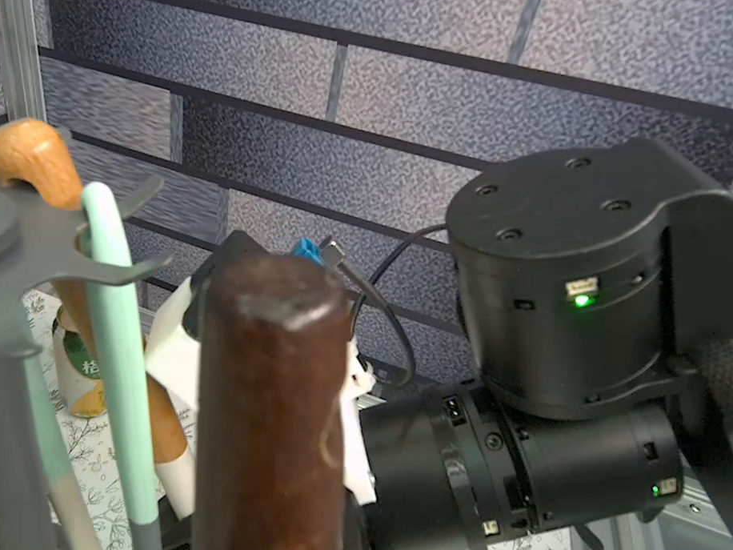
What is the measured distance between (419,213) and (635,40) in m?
0.222

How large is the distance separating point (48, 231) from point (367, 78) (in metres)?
0.454

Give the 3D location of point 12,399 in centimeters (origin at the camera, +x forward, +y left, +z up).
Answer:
(13.4, 9.9, -3.3)

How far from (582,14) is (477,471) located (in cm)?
40.6

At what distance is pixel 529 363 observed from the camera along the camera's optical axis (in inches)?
6.90

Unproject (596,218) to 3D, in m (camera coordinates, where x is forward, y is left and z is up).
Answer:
(0.159, -0.058, 0.014)

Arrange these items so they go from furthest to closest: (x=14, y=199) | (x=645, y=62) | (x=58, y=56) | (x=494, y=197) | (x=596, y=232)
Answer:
(x=58, y=56)
(x=645, y=62)
(x=494, y=197)
(x=596, y=232)
(x=14, y=199)

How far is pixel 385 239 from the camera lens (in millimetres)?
617

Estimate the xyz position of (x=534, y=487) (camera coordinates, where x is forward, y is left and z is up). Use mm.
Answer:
(195, -53, -67)

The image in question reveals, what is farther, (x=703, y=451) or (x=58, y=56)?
(x=58, y=56)

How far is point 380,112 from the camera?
0.547 metres

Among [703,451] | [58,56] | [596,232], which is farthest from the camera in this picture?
[58,56]

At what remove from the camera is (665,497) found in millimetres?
205

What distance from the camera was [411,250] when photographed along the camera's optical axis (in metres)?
0.617

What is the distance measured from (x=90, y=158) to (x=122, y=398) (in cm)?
60.0

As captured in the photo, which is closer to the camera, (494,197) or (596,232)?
(596,232)

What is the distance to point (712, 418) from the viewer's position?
0.633 ft

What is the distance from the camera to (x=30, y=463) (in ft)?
0.493

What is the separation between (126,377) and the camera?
0.485ft

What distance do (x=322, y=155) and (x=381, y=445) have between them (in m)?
0.424

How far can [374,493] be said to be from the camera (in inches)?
7.51

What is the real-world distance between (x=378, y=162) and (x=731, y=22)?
0.285 m

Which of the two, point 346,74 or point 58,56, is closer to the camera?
point 346,74
